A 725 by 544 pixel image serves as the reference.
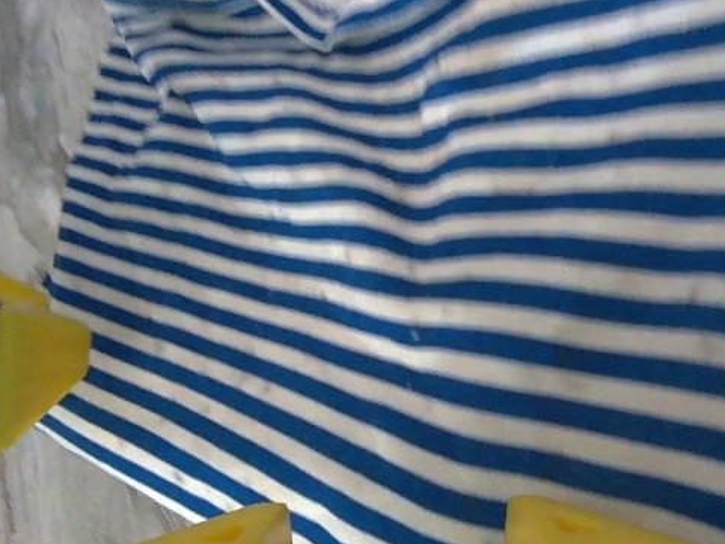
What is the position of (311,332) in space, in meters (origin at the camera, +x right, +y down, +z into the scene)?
(-0.012, 0.015, 0.141)

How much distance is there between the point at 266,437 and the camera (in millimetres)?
140

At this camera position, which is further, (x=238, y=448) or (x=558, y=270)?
(x=238, y=448)

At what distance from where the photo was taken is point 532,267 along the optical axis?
11.0cm

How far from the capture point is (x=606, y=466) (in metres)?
0.10

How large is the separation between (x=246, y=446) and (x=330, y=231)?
0.184 feet

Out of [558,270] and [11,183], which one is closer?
[558,270]

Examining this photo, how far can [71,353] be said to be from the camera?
156 mm

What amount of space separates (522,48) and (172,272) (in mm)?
113

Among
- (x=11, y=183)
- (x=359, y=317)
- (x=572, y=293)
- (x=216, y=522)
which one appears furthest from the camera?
(x=11, y=183)

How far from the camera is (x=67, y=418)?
7.10 inches

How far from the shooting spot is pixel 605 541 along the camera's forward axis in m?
0.07

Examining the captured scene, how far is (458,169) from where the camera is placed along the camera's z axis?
125 millimetres

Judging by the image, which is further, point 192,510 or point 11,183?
point 11,183

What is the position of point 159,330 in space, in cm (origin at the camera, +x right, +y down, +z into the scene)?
(-5.8, 1.7, 17.0)

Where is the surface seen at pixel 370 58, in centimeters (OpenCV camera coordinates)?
(0.2, -5.4, 15.1)

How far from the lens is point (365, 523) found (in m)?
0.12

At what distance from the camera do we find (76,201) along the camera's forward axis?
0.21 meters

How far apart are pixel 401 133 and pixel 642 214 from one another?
0.06m

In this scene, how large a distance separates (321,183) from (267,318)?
3.7cm

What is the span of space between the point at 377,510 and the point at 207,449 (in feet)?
0.17

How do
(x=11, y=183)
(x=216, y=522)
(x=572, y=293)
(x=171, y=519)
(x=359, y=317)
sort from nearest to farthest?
(x=216, y=522) → (x=572, y=293) → (x=359, y=317) → (x=171, y=519) → (x=11, y=183)

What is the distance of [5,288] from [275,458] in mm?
111
